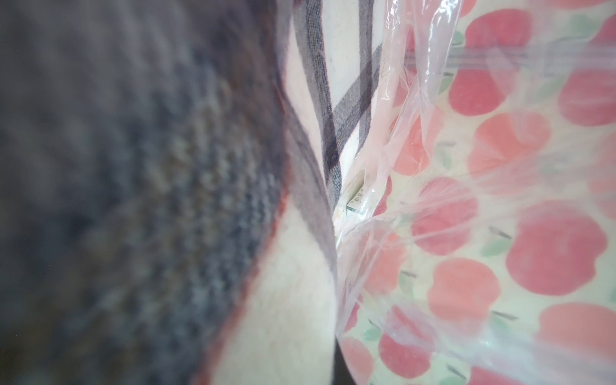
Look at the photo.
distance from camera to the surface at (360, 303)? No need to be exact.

0.67 metres, roughly.

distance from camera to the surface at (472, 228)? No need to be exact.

0.53 metres, roughly.

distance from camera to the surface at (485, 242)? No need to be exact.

0.52 metres, roughly.

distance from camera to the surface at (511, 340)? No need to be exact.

0.49 metres, roughly.

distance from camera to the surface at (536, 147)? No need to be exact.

0.48 metres, roughly.

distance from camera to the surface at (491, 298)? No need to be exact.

0.50 metres, roughly.

